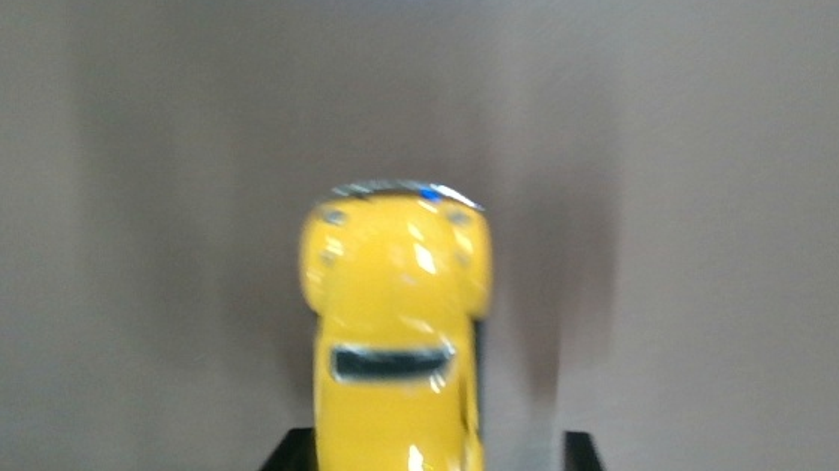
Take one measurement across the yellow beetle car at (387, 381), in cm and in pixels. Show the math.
Physical span ≈ 3.8 cm
Edge pixels: (314, 381), (479, 381)
Span in the image = 479 − 314 = 165 px
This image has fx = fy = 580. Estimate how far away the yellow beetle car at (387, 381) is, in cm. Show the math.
Depth = focal length × physical span / span in the image = 580 × 3.8 / 165 = 13.4 cm
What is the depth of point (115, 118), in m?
0.146
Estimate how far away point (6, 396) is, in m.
0.156
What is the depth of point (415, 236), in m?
0.128
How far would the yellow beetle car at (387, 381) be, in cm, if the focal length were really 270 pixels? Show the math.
Depth = focal length × physical span / span in the image = 270 × 3.8 / 165 = 6.2 cm
